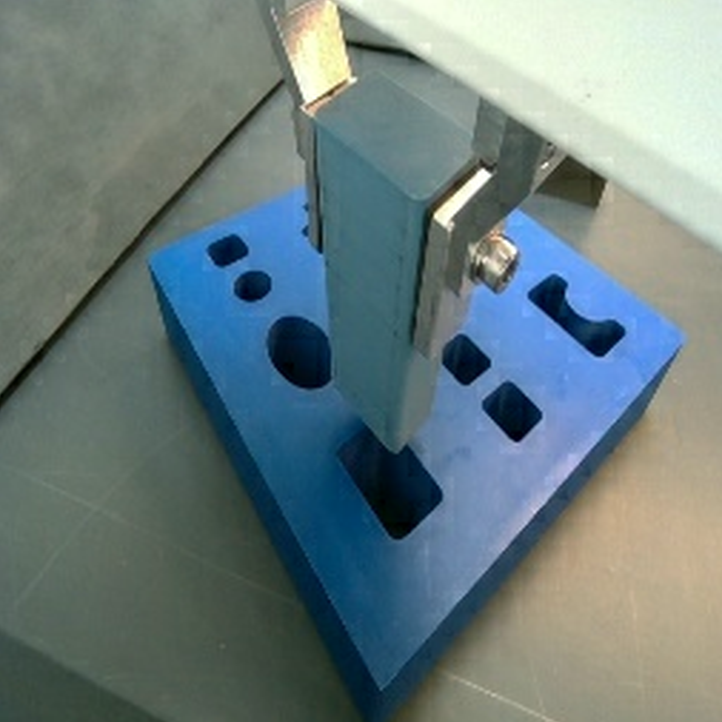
The spot at pixel (15,309) is how far from the spot at pixel (623,560), in centimetres? A rough figure will do.
38 centimeters
The spot at pixel (446,349) is how far from the spot at pixel (366,161), in centimetres? A rough figure will do.
14 centimeters
The spot at pixel (303,643) is how far from the spot at pixel (78,595), in centimetres? A rough figure will do.
11 centimeters
depth of the spot at pixel (78,595)
I need it in centimetres. A rough figure will do.
21 centimeters
